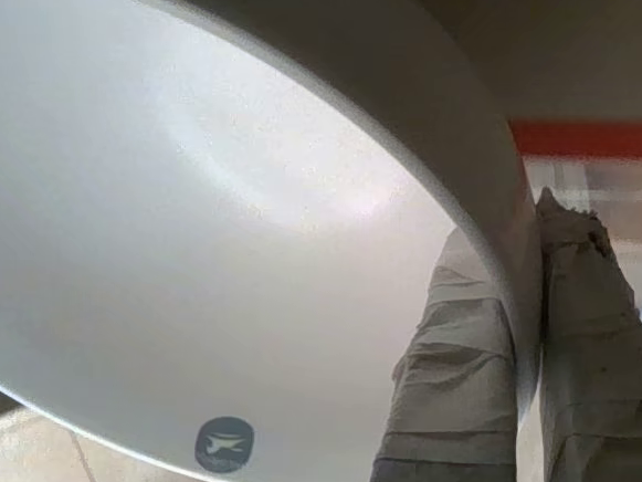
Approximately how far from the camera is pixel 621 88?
0.516 feet

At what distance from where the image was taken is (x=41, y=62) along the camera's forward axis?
13.4cm

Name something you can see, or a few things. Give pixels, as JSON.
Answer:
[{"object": "dish", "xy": [84, 197]}]

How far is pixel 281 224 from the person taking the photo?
16.6 centimetres

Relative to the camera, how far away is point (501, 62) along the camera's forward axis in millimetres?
168

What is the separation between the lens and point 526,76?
0.544ft

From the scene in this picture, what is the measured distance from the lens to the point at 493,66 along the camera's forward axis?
0.17 m

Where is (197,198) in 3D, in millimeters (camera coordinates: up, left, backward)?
(9, 27, -169)

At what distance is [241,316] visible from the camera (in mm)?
173

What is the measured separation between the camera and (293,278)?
16.8 centimetres

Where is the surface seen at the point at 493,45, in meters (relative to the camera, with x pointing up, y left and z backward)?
(0.047, -0.041, -0.168)

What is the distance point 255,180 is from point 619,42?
8.9 centimetres
